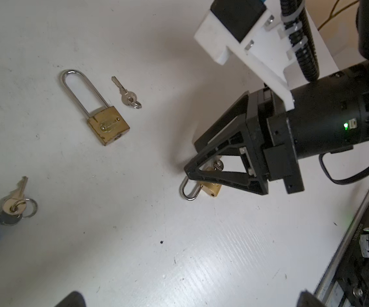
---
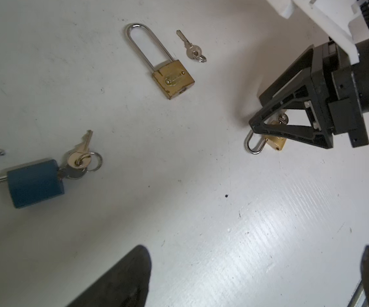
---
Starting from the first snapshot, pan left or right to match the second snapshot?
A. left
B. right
A
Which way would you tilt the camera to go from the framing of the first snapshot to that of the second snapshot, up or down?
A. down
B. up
A
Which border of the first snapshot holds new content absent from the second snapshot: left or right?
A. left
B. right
B
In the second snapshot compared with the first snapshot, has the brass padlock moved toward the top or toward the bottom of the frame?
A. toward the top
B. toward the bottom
A
